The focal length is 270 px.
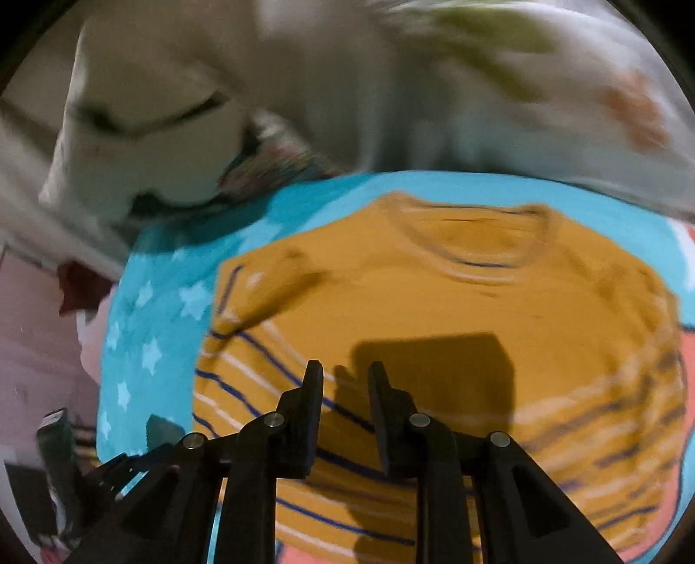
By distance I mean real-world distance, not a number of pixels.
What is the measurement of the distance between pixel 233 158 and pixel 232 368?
7.42 inches

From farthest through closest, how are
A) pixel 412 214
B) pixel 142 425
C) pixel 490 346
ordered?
pixel 142 425 > pixel 412 214 > pixel 490 346

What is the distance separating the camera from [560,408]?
0.391 feet

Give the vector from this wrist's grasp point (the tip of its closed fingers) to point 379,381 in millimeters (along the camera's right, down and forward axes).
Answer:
(13, -3, -26)

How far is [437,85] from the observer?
15.2 cm

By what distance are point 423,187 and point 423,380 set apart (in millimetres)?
168

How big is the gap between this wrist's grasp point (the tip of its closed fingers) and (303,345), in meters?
0.056

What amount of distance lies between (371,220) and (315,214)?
0.071 metres

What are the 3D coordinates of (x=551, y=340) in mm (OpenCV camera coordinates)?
(140, 29, 138)

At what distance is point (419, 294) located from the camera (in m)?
0.185

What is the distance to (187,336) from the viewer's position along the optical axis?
26.7cm

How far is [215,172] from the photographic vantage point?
21.8 centimetres

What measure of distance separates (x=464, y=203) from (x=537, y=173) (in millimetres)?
89

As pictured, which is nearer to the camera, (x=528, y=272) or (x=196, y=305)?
(x=528, y=272)

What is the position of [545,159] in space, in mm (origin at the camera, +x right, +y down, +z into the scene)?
(175, -120, 158)

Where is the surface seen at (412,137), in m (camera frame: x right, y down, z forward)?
(0.074, -0.171, 0.243)

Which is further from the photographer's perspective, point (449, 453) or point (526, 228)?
point (526, 228)

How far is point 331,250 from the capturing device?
219 mm

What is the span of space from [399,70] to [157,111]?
193mm

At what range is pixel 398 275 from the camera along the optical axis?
19.4 centimetres

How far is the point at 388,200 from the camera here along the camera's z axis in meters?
0.209

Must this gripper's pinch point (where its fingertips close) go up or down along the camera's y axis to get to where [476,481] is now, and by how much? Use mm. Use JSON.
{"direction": "down", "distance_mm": 19}

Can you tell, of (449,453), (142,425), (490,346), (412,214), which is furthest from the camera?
(142,425)

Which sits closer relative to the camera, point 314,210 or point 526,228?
point 526,228

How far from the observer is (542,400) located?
0.420 ft

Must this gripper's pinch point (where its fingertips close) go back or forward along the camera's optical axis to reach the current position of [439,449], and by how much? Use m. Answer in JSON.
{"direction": "back", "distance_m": 0.067}
